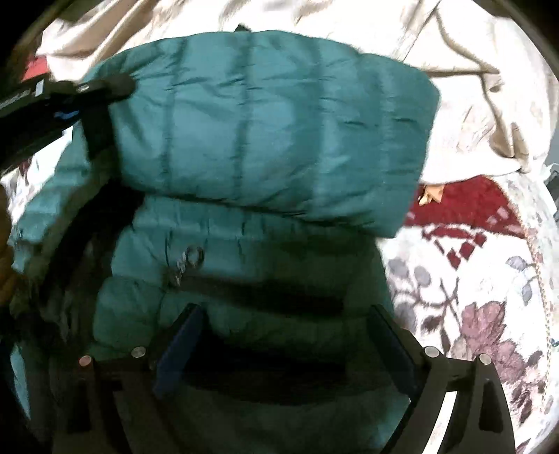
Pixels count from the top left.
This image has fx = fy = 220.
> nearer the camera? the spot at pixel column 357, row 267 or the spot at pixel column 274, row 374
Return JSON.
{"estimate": "spot at pixel column 274, row 374"}
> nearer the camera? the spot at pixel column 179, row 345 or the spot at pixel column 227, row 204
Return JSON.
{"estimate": "spot at pixel column 179, row 345"}
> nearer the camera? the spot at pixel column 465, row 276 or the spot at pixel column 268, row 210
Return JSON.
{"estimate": "spot at pixel column 268, row 210"}
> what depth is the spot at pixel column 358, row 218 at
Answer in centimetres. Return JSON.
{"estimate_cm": 15.0}
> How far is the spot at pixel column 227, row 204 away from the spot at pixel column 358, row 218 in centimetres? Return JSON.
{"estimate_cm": 9.5}
